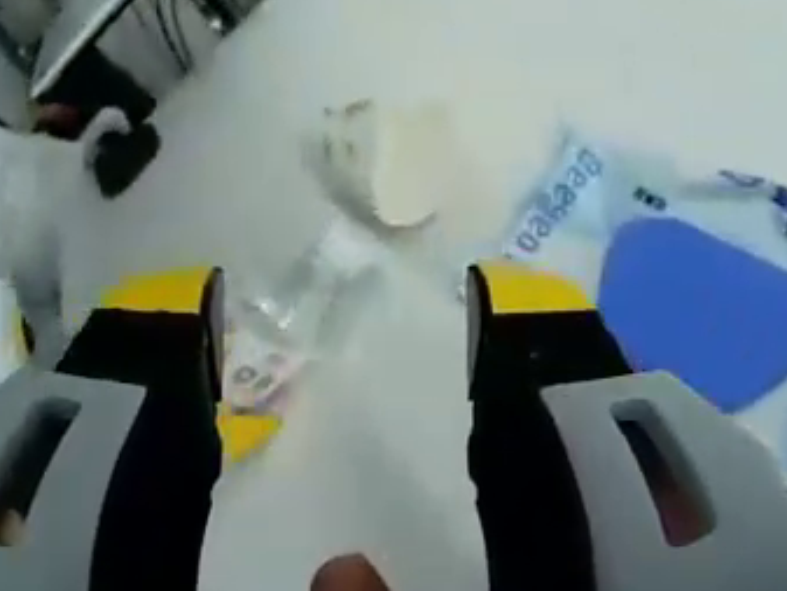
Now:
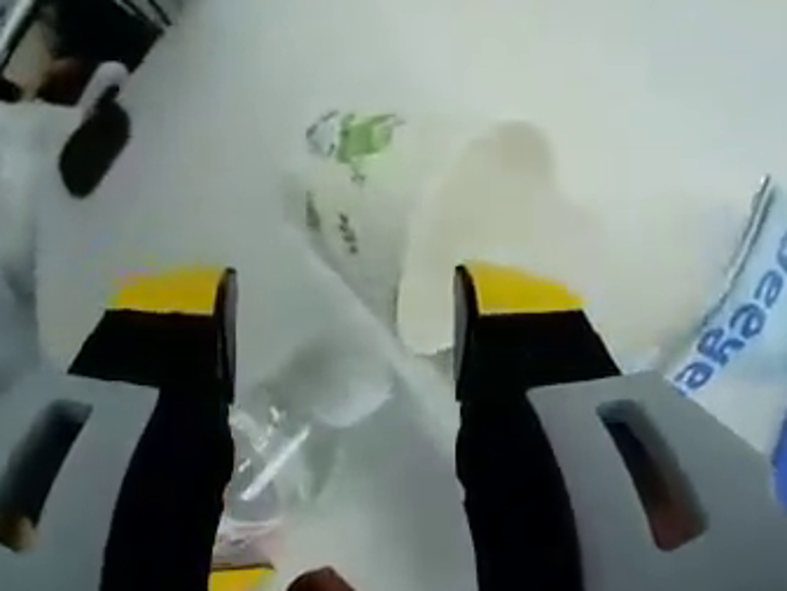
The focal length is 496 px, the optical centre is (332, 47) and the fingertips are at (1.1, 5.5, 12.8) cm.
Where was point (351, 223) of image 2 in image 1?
[352, 144]
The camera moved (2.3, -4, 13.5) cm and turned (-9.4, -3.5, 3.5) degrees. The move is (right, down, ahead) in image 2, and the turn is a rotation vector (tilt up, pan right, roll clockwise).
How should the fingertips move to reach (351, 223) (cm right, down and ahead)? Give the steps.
In image 1: (352, 144)
Lens distortion: small
Without the rotation = (352, 144) rotated by (9.4, 3.5, -3.5) degrees = (385, 59)
Disparity in y = 59 - 223 = -164 px
Pixels from centre = 59 - 47 = 12 px
Depth = (focal length * move down - pixels from centre * move ahead) / disparity = (496 * (-4) - 12 * 13.5) / (-164) = (-1984 - 162) / (-164) = -2146 / (-164) = 13.1 cm
Right of the camera: about 0.5 cm
Down from the camera: about 4.8 cm
Offset = (right, down, depth) - fingertips = (0.5, 4.8, 13.1) - (1.1, 5.5, 12.8) = (-0.6, -0.7, 0.3) cm
Between the fingers? yes
